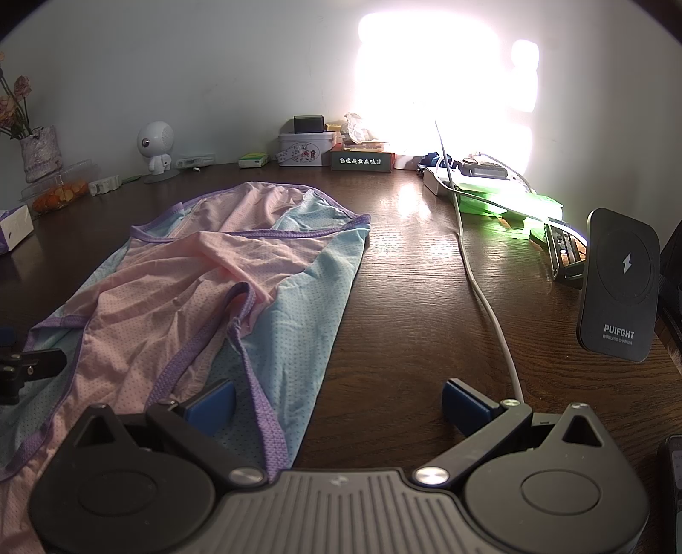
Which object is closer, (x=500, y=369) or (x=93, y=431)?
(x=93, y=431)

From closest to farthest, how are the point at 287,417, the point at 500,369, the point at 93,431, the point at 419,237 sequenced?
the point at 93,431 < the point at 287,417 < the point at 500,369 < the point at 419,237

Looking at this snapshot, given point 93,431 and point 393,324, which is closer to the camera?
point 93,431

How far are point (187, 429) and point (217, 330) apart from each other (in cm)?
12.7

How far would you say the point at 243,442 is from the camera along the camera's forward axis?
0.13m

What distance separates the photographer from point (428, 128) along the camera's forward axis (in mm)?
534

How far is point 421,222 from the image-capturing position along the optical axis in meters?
0.33

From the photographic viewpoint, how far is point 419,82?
48.0 cm

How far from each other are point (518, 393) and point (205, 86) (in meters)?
0.75

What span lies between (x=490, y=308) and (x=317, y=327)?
12.3 cm

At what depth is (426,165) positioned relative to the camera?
49.4 cm

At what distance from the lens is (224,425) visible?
0.458ft

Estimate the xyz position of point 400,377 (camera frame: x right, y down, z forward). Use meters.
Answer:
(0.034, 0.037, 0.169)

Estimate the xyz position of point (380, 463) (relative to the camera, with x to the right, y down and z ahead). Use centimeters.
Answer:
(1.9, 6.9, 13.0)

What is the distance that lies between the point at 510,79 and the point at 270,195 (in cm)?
52.8

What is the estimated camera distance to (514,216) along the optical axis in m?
0.36

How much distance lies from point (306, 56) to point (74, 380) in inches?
25.22

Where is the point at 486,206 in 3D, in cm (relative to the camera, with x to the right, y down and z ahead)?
(18.4, -13.0, 35.3)

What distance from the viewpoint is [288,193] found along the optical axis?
0.40 metres

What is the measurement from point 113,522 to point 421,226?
34.2 centimetres

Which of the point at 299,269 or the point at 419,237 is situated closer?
the point at 299,269

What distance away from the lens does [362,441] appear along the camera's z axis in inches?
5.47

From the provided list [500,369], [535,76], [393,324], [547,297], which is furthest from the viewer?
[535,76]
